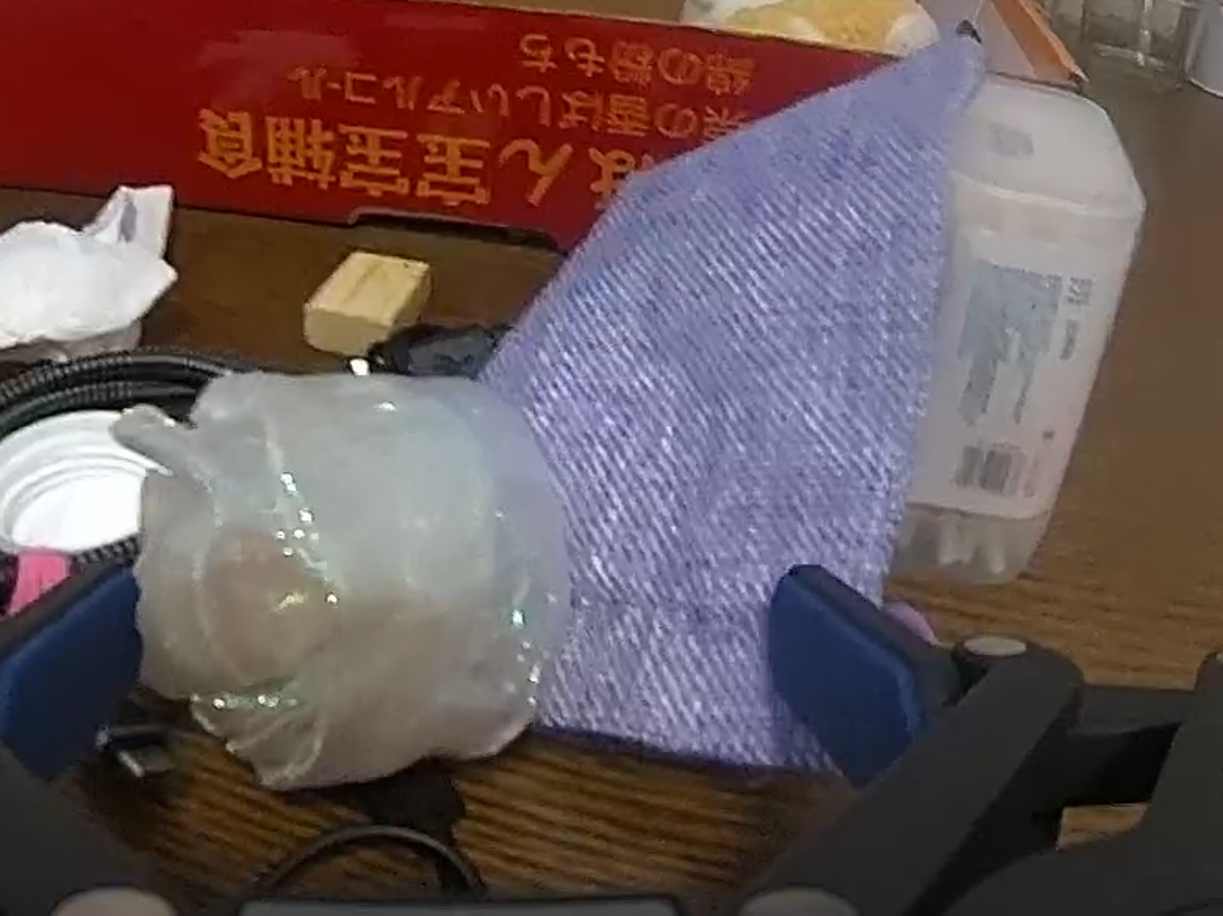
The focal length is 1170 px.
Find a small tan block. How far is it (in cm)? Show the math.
Location: (376, 294)
Edge pixels: (311, 296), (419, 315)
Size in the image = sqrt((419 - 311)**2 + (315 - 296)**2) = 110 px
True size ~ 2.6 cm
Distance from the camera = focal length * true size / size in the image = 1170 * 2.6 / 110 = 27.7 cm
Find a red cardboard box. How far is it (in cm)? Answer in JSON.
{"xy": [515, 61], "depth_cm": 29.4}
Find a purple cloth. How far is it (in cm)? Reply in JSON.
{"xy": [723, 364], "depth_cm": 18.6}
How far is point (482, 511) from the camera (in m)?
0.139
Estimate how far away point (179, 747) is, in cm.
17.2
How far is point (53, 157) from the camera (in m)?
0.347
